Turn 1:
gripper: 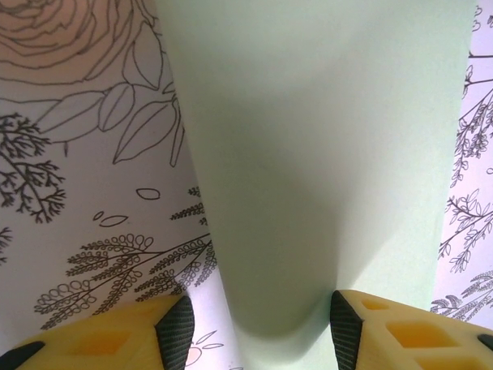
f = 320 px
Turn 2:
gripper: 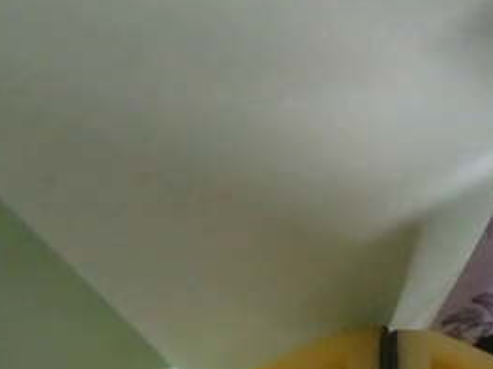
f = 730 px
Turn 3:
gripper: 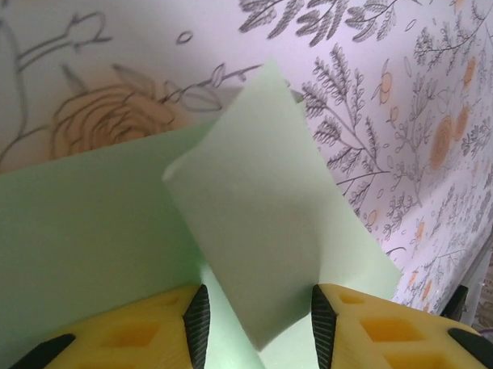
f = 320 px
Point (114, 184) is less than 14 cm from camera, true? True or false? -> true
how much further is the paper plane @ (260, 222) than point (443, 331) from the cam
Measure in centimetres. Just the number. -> 3.5
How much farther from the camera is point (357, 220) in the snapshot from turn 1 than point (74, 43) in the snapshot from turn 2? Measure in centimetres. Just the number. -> 2.7
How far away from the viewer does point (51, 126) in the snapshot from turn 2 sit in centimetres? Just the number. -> 7.7
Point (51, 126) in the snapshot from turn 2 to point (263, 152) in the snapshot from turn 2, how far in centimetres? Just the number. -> 2.3
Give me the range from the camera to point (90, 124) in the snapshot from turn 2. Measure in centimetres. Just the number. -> 7.7
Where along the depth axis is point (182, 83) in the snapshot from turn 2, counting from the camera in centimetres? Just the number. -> 7.9
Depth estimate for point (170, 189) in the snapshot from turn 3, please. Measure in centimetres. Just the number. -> 7.8
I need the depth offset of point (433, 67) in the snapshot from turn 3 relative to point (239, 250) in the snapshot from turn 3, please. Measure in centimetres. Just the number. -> 7.8
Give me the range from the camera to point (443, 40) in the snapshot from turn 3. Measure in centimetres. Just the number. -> 17.2
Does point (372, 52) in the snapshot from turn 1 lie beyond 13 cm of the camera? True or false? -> false
